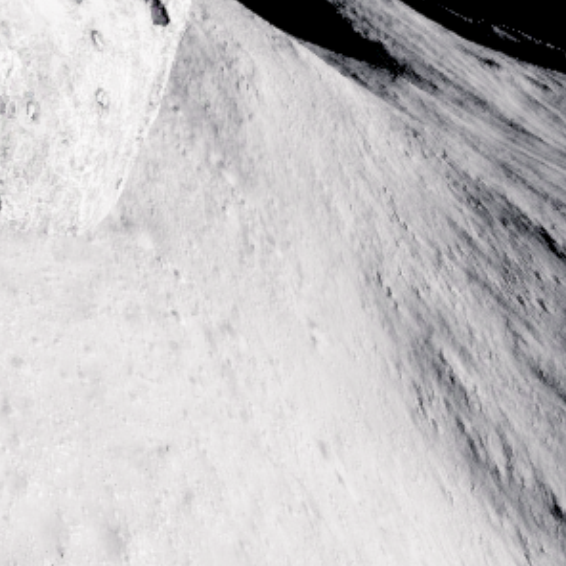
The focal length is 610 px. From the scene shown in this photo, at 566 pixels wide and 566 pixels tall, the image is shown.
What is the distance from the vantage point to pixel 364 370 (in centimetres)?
3153

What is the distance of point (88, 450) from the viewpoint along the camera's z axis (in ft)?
33.3

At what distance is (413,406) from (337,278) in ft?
25.4

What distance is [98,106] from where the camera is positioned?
14.8 m

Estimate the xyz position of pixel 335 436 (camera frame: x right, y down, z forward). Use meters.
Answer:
(1.76, 5.29, 23.42)

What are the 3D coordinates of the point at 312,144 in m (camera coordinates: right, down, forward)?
(2.13, -10.53, 44.95)

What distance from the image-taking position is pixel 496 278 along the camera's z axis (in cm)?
5438

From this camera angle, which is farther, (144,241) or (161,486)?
(144,241)

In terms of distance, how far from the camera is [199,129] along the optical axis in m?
32.6

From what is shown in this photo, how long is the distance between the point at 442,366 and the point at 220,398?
24.3m

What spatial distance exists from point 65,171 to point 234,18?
4132 centimetres

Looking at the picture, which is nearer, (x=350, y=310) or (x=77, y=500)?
(x=77, y=500)

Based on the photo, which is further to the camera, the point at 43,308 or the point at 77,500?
the point at 43,308

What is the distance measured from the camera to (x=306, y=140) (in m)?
44.4

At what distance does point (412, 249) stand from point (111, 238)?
107 ft

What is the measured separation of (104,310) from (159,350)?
6.27 feet

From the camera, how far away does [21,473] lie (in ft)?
27.8

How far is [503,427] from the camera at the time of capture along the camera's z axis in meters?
38.6

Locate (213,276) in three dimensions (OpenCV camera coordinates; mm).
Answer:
(-2739, -391, 23569)

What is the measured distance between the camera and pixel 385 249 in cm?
4364

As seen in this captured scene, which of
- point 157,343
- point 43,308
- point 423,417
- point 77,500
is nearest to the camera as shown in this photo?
point 77,500

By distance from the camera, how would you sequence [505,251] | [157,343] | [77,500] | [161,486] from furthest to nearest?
[505,251], [157,343], [161,486], [77,500]

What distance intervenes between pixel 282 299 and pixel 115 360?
51.4 ft
